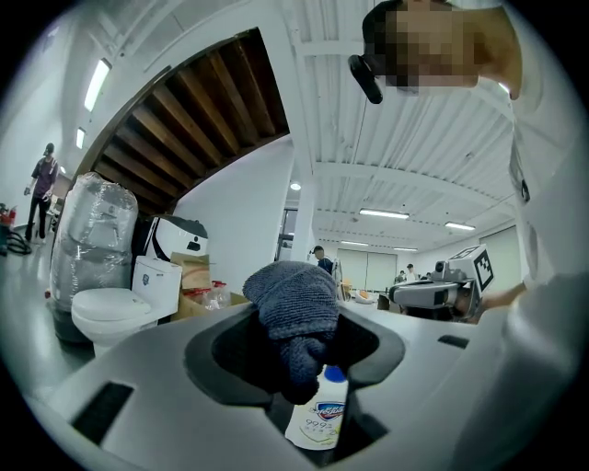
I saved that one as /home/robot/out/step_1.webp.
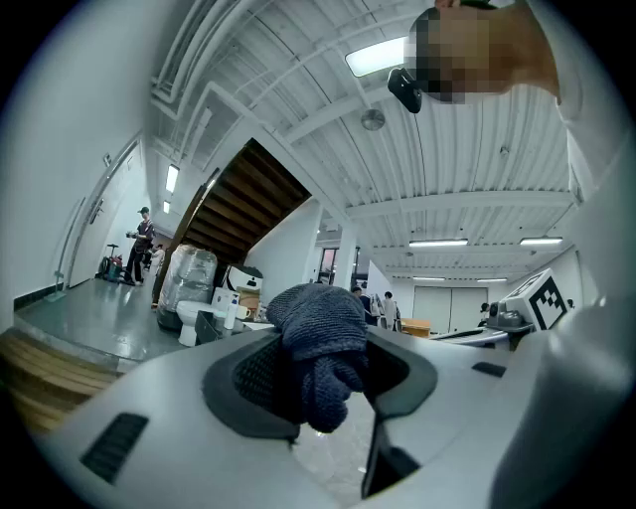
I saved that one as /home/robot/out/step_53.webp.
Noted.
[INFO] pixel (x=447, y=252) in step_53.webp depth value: 3.08 m
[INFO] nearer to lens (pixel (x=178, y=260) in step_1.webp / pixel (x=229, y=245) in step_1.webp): pixel (x=178, y=260) in step_1.webp
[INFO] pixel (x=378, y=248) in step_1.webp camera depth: 4.94 m
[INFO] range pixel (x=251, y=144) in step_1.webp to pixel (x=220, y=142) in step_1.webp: 0.39 m
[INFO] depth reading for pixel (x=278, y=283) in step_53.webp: 2.22 m
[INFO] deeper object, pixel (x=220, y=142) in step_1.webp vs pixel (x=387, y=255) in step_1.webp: pixel (x=387, y=255) in step_1.webp
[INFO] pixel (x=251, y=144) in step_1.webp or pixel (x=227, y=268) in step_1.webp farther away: pixel (x=251, y=144) in step_1.webp
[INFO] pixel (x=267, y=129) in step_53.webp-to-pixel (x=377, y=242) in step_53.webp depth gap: 2.58 m
